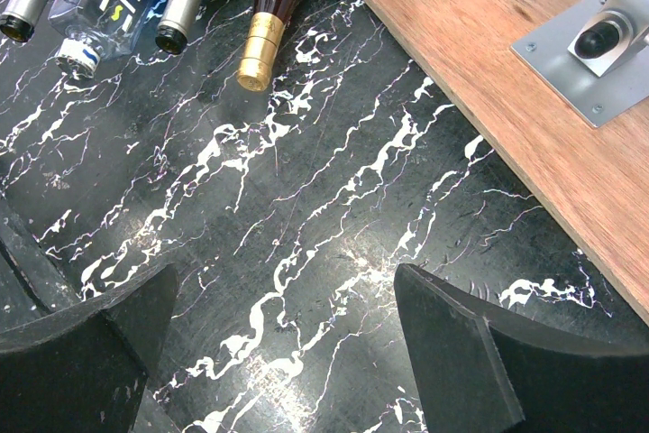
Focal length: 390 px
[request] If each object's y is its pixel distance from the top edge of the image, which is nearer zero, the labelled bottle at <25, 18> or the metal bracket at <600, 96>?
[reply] the labelled bottle
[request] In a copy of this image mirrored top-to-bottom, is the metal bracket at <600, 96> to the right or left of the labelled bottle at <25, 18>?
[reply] right
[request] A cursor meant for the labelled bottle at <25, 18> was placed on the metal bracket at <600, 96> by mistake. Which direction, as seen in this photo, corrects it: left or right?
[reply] left
